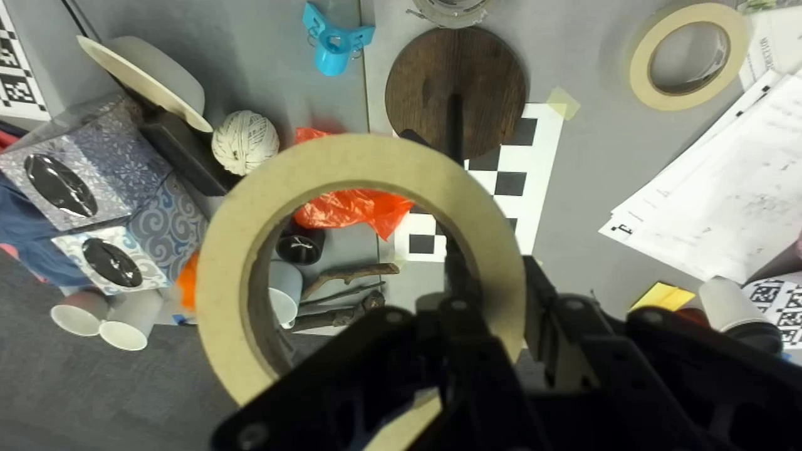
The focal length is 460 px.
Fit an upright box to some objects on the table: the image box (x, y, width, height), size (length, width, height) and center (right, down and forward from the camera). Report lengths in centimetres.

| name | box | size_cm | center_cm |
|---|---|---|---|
| blue plastic clip | [302, 3, 73, 73] | [7.9, 4.4, 11.8] | [-7.8, -19.1, 49.2] |

